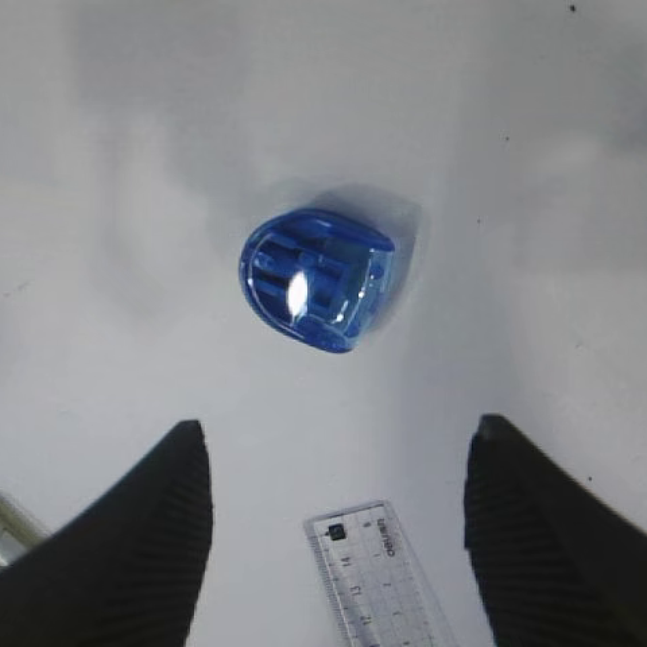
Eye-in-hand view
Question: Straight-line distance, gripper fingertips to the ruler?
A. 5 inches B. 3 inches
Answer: A. 5 inches

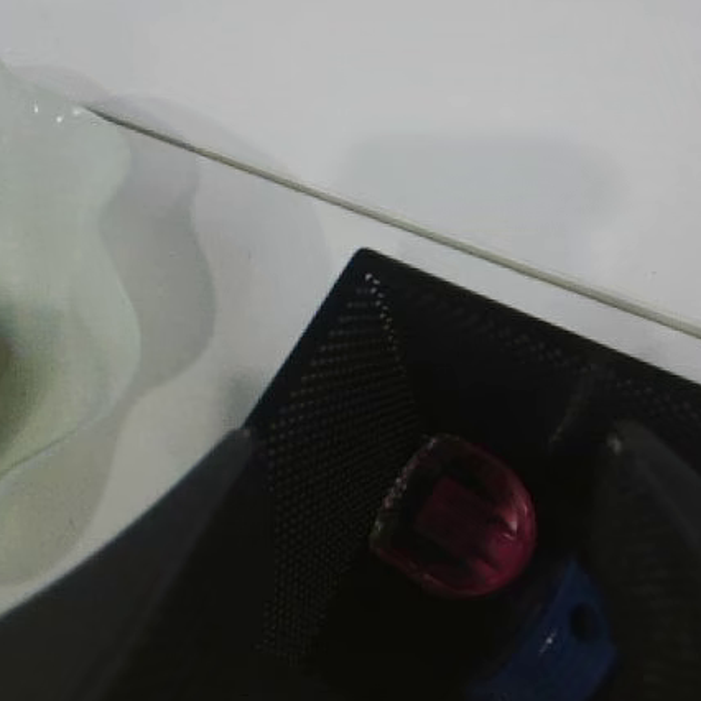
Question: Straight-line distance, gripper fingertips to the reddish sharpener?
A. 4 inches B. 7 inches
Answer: A. 4 inches

